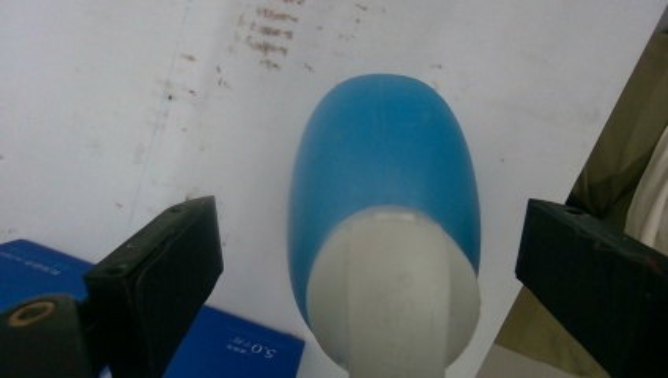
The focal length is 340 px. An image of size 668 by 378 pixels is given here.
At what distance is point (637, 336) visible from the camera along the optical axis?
62 millimetres

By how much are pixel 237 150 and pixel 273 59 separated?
0.070 m

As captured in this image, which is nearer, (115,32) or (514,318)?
(115,32)

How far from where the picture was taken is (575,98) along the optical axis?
232mm

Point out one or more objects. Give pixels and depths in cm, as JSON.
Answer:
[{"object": "white cap", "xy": [394, 296], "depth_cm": 5.6}, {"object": "blue box", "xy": [237, 347], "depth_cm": 23.9}]

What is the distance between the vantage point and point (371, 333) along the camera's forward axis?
5.6 centimetres

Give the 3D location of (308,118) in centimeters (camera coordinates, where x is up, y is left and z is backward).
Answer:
(5.1, 1.9, -24.5)

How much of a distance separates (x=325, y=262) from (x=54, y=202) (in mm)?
298

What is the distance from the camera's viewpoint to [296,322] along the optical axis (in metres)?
0.270

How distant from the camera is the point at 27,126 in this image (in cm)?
26.0

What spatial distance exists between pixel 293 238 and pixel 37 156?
28.6cm

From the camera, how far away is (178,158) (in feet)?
0.837

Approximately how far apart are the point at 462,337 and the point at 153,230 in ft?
0.224

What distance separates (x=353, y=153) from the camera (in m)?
0.084

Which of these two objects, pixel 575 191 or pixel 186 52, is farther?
pixel 575 191

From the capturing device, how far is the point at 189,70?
245 millimetres

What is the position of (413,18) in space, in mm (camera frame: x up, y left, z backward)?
(116, -53, -230)

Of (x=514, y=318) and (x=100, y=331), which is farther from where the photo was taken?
(x=514, y=318)
